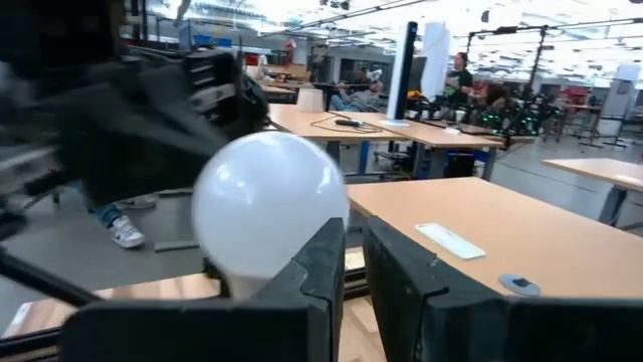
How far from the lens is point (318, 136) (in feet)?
6.180

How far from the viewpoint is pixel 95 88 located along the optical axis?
0.150 meters

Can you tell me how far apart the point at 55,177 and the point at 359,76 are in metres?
4.974

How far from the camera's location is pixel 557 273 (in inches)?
28.35

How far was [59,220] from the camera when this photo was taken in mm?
2229

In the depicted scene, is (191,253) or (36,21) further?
(191,253)

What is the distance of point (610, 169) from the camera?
1.985m

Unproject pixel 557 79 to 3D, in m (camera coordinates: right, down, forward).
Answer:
(3.173, -1.303, 4.331)

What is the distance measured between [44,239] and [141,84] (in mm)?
2461

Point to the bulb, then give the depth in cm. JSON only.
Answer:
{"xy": [269, 205], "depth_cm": 10.1}

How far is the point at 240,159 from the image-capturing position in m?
0.104

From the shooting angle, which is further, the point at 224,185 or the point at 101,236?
the point at 101,236

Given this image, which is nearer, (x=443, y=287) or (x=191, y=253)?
(x=443, y=287)

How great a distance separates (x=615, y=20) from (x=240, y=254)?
227.23 inches

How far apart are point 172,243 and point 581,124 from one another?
16.863 feet

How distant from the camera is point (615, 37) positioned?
13.549ft

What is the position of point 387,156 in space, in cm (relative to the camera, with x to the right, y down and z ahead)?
(79.7, -25.1, 388.4)

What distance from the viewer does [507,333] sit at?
38mm
